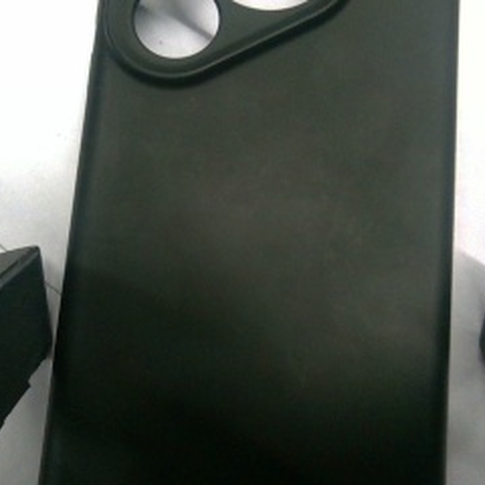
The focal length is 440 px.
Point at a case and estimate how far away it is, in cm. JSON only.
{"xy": [261, 203], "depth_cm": 8.5}
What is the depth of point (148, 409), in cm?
8.3
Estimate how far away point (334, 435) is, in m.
0.08
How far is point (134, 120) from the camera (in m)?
0.09
